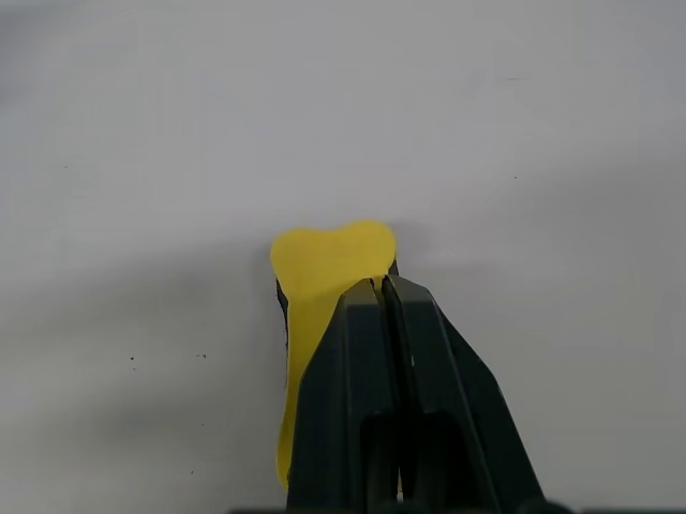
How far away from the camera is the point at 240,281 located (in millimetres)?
124

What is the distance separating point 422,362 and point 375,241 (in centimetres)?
5.1

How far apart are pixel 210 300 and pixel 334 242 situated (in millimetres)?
40

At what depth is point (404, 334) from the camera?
69 millimetres

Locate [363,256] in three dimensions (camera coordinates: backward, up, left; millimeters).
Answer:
(-109, 0, -7)

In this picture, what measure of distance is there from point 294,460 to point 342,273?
5.5cm

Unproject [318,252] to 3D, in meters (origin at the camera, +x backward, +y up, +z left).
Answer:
(-0.111, 0.001, 0.005)

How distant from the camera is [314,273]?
10.8 cm

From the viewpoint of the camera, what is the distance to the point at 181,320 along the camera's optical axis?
0.393 feet

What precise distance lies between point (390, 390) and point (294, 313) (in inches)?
1.79

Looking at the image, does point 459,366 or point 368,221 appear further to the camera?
point 368,221

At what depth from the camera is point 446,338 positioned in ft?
0.226

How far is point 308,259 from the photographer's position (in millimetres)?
110

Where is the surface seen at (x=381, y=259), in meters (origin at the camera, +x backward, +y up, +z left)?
(-0.109, -0.001, -0.011)

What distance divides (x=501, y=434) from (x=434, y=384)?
0.44 inches

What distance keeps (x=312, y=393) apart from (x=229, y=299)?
65mm

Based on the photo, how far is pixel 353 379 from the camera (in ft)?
0.208

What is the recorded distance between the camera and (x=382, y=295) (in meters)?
0.088

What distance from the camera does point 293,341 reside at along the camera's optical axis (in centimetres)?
10.1
